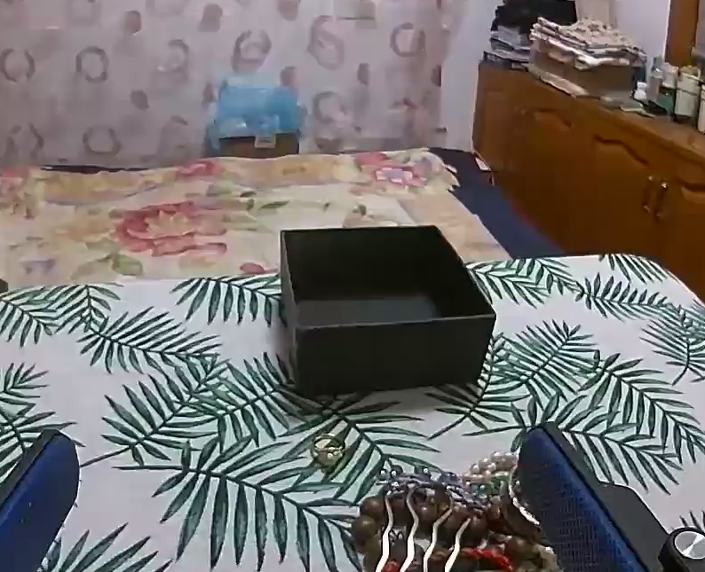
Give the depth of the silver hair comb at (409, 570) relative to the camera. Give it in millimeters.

About 244 millimeters from the camera.

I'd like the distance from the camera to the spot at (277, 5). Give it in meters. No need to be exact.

Roughly 1.94 meters.

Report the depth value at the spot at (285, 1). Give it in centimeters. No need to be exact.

Close to 193 centimeters.

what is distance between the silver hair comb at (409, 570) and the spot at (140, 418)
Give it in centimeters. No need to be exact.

The distance is about 19 centimeters.

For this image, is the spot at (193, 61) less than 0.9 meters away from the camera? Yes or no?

No

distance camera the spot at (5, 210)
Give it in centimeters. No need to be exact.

Looks like 114 centimeters.

